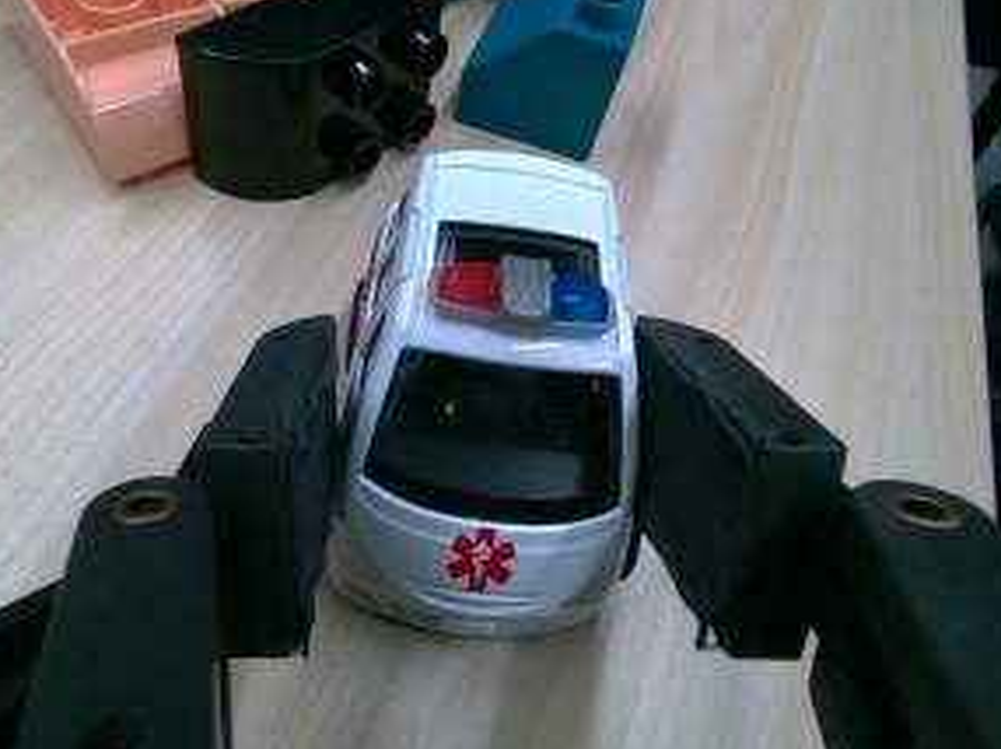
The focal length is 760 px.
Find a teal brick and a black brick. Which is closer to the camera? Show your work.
Teal brick: at (554, 47), depth ≈ 15.2 cm
Black brick: at (309, 71), depth ≈ 13.0 cm
Depths: 13.0 < 15.2
Closer: black brick
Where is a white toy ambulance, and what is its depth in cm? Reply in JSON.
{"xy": [495, 432], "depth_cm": 8.7}
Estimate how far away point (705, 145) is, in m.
0.180
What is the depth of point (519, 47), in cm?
15.5
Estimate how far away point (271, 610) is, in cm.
7.3
